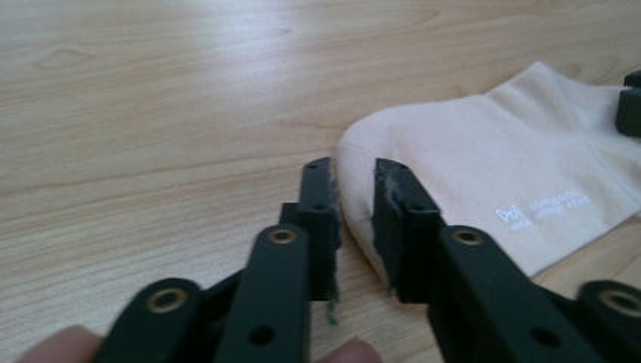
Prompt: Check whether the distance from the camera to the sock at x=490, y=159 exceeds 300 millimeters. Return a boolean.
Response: False

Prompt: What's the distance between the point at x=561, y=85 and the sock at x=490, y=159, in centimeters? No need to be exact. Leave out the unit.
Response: 7

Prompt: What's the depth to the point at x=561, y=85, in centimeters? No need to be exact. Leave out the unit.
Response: 17

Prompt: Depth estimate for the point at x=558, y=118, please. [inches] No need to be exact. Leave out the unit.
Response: 6

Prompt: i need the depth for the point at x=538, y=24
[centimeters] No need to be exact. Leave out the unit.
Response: 22

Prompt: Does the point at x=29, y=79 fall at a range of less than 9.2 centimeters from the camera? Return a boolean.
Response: False

